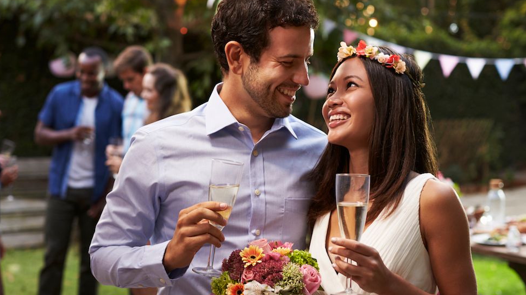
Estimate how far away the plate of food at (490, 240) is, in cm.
489.5
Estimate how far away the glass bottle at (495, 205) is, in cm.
546.5
